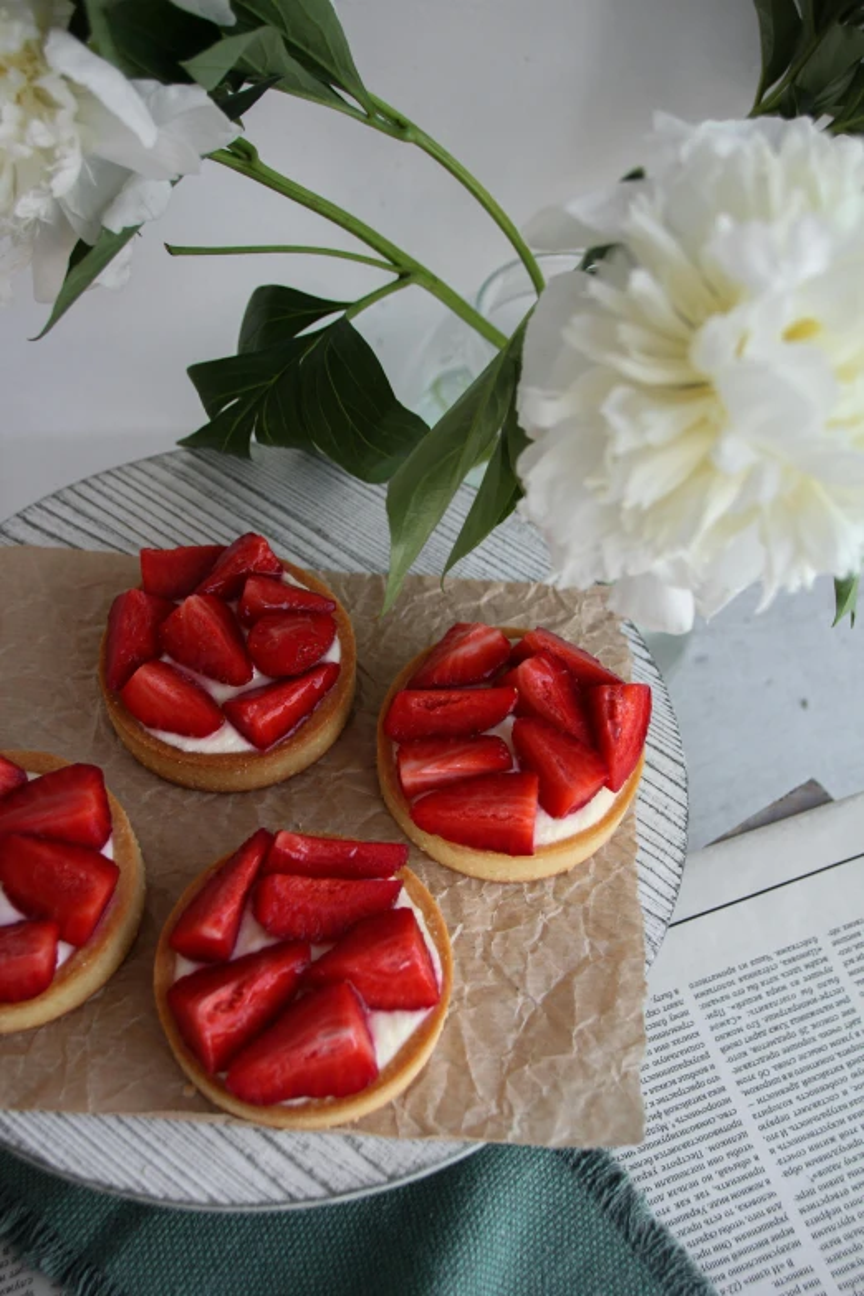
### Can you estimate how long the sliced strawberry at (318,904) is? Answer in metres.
0.040 metres

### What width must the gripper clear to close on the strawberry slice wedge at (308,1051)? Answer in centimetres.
2.6 centimetres

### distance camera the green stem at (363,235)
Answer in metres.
0.492 metres

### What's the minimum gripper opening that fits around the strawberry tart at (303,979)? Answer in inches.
3.4 inches

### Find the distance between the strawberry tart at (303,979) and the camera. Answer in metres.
0.479 metres

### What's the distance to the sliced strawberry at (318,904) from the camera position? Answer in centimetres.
48.7 centimetres

